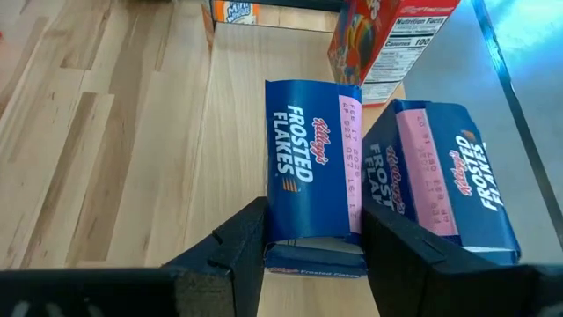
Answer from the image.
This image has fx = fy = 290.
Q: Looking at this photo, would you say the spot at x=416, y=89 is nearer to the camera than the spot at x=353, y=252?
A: no
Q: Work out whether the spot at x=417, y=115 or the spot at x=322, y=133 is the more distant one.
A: the spot at x=417, y=115
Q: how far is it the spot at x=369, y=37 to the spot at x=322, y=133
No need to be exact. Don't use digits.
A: fourteen centimetres
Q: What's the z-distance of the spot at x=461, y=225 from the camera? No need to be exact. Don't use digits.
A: ten centimetres
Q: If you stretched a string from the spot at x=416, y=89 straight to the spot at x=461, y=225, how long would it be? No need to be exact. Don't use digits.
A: one hundred seventy-three centimetres
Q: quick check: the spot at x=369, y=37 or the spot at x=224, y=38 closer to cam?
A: the spot at x=369, y=37
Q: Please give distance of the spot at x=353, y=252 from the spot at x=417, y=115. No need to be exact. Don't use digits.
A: seven centimetres
